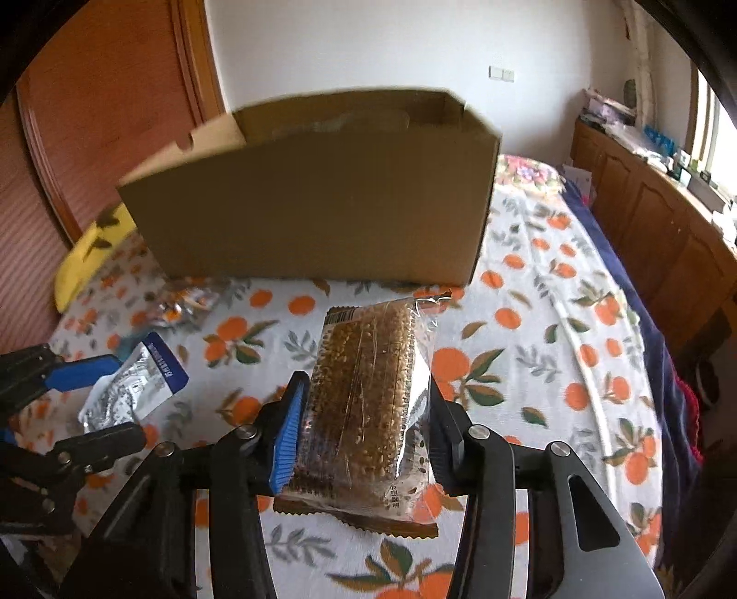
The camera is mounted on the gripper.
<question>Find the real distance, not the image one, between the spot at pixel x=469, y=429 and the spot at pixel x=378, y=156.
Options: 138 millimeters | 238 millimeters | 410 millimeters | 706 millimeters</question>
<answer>138 millimeters</answer>
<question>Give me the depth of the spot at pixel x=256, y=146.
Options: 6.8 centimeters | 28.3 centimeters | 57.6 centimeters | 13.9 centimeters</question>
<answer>13.9 centimeters</answer>
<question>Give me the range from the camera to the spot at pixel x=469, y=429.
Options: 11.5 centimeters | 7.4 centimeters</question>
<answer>7.4 centimeters</answer>
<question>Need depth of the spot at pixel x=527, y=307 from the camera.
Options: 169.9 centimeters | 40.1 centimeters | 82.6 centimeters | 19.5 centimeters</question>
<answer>19.5 centimeters</answer>
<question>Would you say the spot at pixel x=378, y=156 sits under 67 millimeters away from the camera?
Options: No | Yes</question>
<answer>No</answer>
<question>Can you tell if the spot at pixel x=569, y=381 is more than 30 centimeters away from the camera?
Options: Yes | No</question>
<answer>No</answer>
